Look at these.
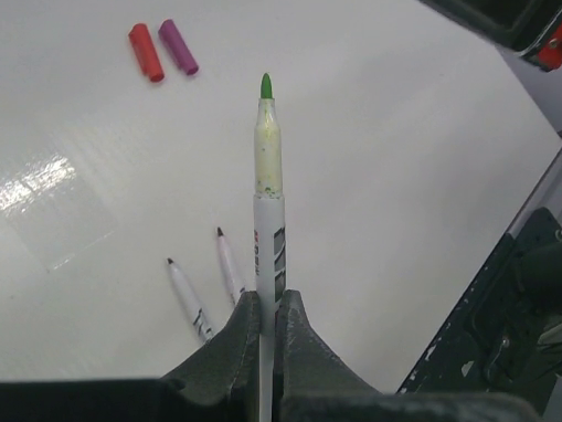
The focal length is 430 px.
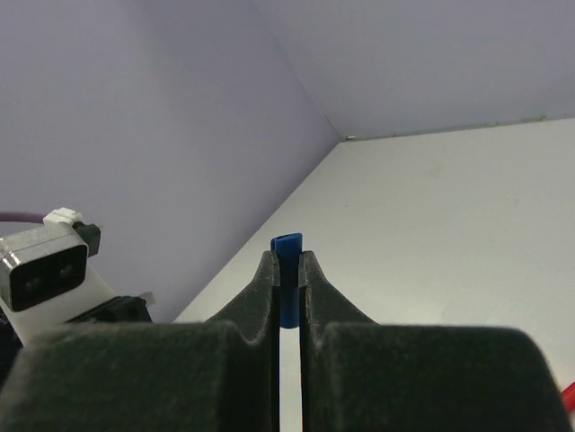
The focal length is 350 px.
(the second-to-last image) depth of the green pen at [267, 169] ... 126 millimeters
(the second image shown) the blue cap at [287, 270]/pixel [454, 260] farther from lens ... pixel [454, 260]
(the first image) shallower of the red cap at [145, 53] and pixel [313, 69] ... the red cap at [145, 53]
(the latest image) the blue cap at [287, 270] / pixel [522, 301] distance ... 338 millimeters
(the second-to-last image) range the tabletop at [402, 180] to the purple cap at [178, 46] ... 220 millimeters
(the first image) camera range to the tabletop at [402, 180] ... 392 millimeters
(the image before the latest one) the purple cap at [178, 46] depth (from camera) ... 322 millimeters
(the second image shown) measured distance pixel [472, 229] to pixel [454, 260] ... 55 millimeters
